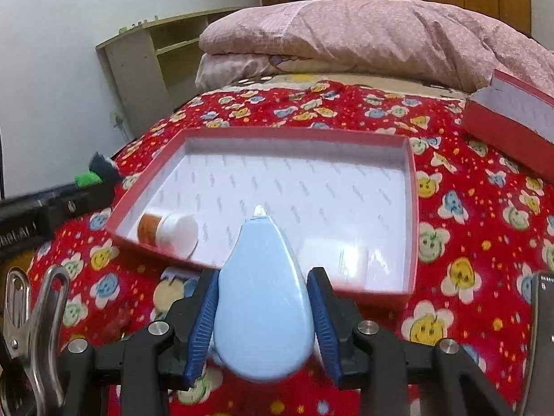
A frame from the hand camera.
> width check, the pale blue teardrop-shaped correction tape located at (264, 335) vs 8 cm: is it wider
no
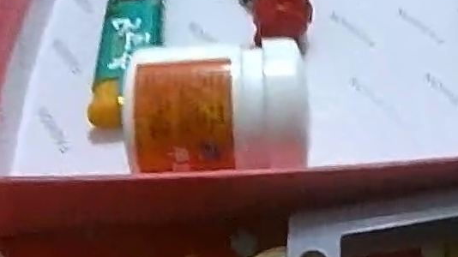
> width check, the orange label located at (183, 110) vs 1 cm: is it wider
yes
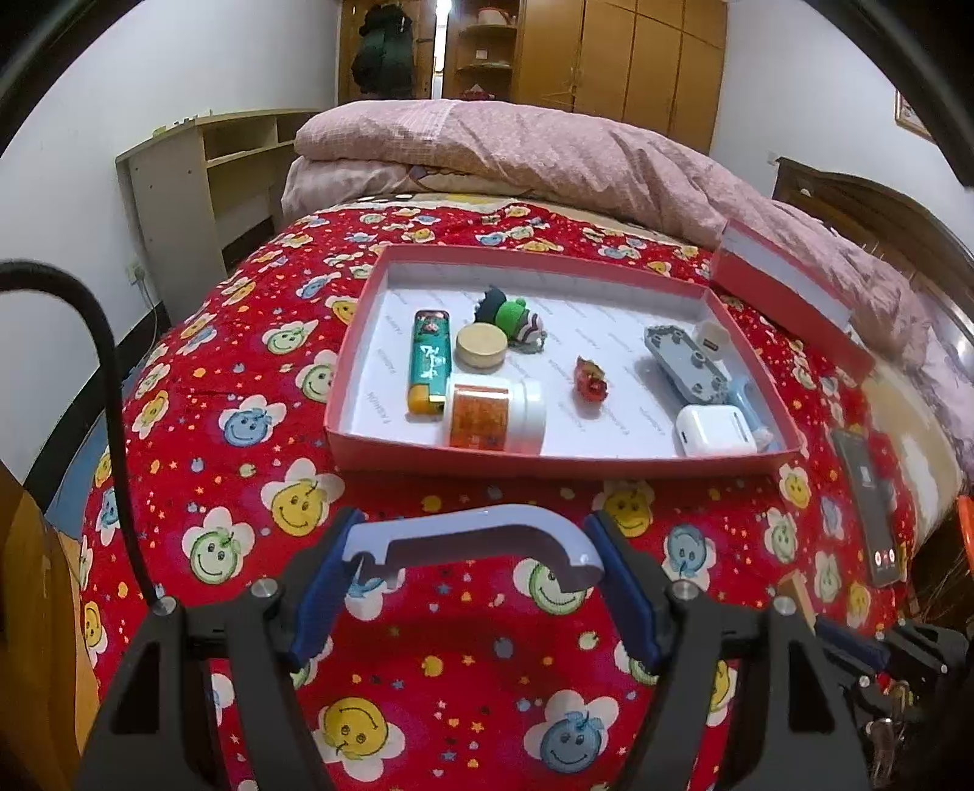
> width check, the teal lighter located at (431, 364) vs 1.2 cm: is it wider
yes
